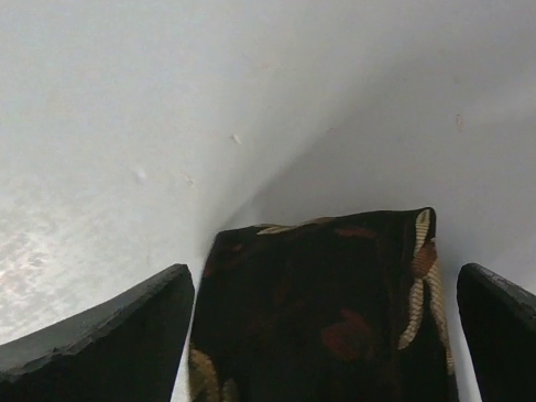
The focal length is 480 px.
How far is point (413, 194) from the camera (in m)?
0.14
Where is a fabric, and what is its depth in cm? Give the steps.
Position in the image: (325, 401)
Edge pixels: (188, 360), (448, 342)
Size in the image = √((448 - 188)² + (360 - 342)²) = 261 px
Real size ≈ 5.4 cm
Depth = focal length · real size / size in the image = 480 · 5.4 / 261 = 9.9 cm
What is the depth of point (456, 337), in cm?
16.3
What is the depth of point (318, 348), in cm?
9.7
